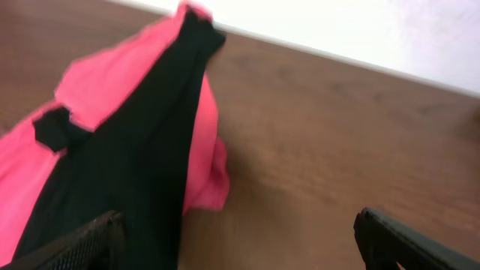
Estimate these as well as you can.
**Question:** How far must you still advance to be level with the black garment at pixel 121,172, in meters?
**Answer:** 0.164 m.

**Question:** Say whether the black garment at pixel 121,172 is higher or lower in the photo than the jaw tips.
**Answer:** Higher.

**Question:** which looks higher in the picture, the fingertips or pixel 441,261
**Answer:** The fingertips.

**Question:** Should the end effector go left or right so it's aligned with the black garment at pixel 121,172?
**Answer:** Left.

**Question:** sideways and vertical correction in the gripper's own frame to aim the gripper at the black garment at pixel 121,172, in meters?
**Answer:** Left 0.141 m, down 0.092 m.

